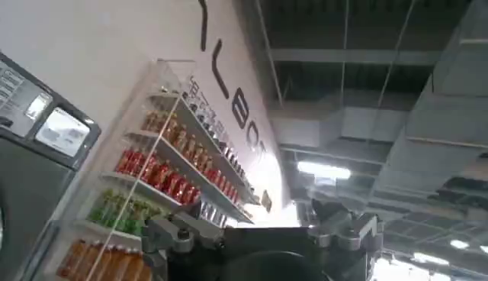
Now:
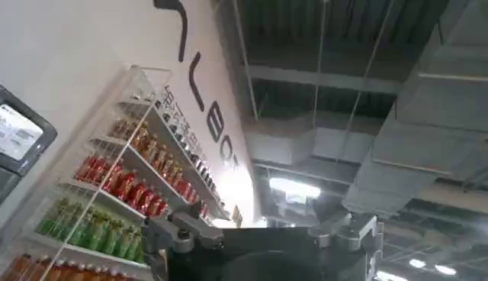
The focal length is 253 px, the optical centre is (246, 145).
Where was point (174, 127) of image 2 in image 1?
[202, 116]
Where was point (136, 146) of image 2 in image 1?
[168, 137]
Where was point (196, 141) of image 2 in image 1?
[223, 129]
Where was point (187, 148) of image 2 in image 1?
[215, 136]
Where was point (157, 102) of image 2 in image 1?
[184, 94]
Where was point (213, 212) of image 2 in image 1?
[244, 198]
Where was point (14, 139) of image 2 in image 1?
[68, 138]
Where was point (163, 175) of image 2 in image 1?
[194, 163]
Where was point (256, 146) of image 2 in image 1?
[282, 131]
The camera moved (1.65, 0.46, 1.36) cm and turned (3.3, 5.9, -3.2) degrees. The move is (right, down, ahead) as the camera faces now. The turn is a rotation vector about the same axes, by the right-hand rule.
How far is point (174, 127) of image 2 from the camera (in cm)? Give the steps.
Match in image 1: (202, 116)
Lens distortion: small
With the camera's turn undone = (202, 116) rotated by (-3.3, -5.9, 3.2) degrees = (176, 127)
Parallax in x = 176 − 174 = 2 px, too small to triangulate
Depth by eye ≈ 237.4 cm
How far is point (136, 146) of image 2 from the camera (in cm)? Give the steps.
Match in image 1: (168, 137)
Lens distortion: small
With the camera's turn undone = (168, 137) rotated by (-3.3, -5.9, 3.2) degrees = (139, 146)
Parallax in x = 139 − 136 = 3 px, too small to triangulate
Depth by eye ≈ 201.4 cm
